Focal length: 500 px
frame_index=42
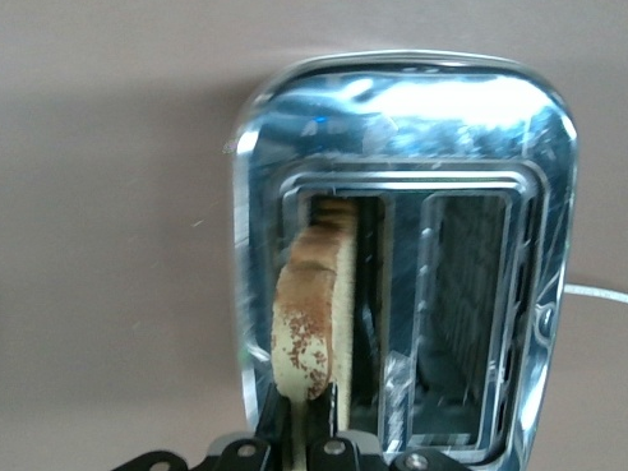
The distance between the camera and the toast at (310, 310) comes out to 0.147 meters.
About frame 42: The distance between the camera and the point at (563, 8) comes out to 0.342 meters.
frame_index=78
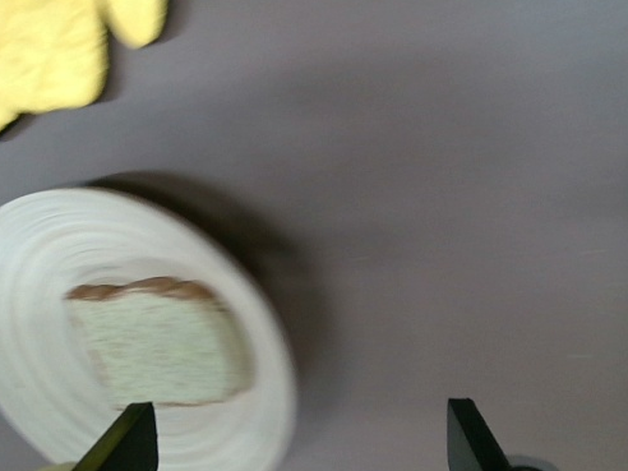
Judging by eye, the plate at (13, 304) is 0.419 meters from the camera.
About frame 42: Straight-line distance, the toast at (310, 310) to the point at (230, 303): 0.291 meters.
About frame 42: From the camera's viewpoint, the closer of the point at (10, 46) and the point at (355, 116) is the point at (355, 116).
